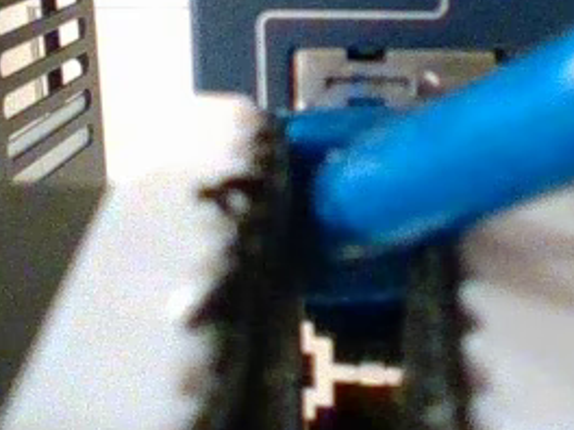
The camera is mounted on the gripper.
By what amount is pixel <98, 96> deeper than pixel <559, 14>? Pixel <98, 96> sits 44 centimetres further back.
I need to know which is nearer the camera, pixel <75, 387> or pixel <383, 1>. Pretty sure it's pixel <75, 387>.
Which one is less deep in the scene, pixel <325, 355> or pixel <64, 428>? Pixel <64, 428> is closest.
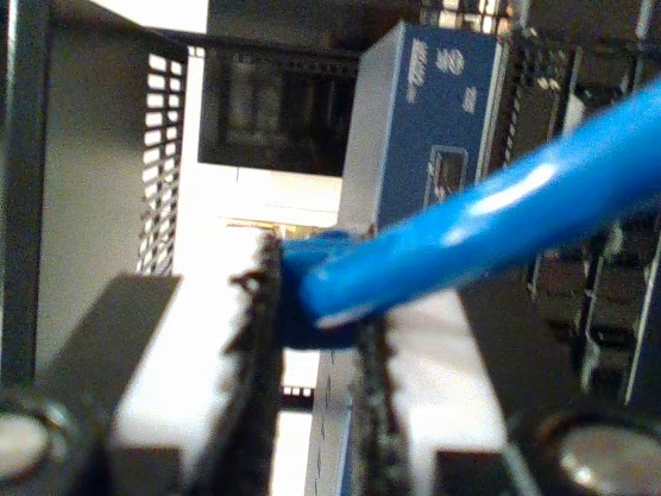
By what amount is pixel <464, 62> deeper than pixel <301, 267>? Pixel <464, 62> sits 22 centimetres further back.
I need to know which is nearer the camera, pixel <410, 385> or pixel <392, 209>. Pretty sure it's pixel <410, 385>.
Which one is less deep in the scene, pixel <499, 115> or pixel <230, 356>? Pixel <230, 356> is closest.
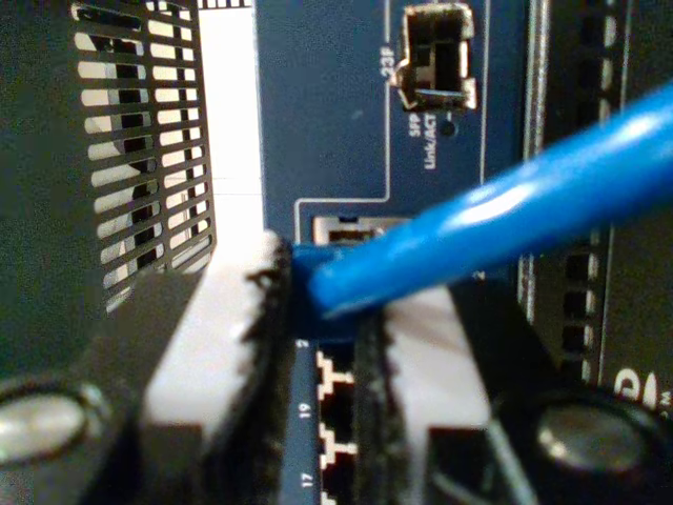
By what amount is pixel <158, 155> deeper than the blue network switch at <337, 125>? Pixel <158, 155> sits 32 centimetres further back.
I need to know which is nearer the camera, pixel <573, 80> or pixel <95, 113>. Pretty sure it's pixel <573, 80>.
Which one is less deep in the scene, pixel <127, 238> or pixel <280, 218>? Pixel <280, 218> is closest.
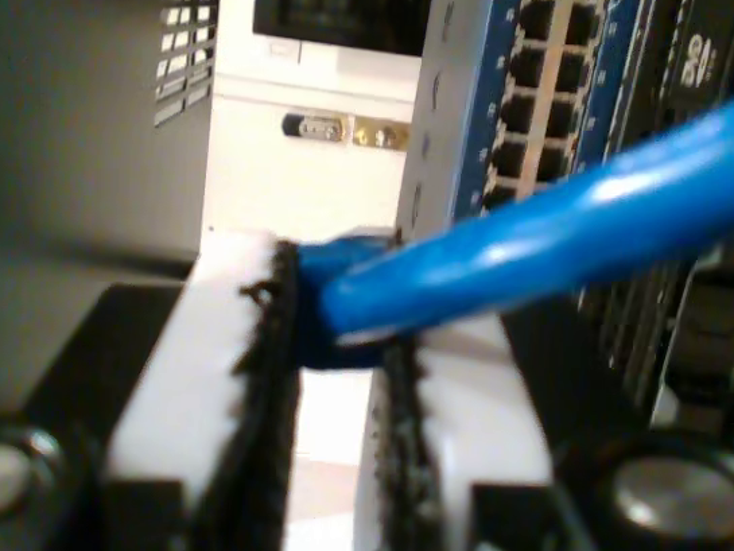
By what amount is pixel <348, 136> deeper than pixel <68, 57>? Pixel <348, 136> sits 193 centimetres further back.
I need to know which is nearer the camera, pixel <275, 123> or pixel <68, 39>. Pretty sure it's pixel <68, 39>.
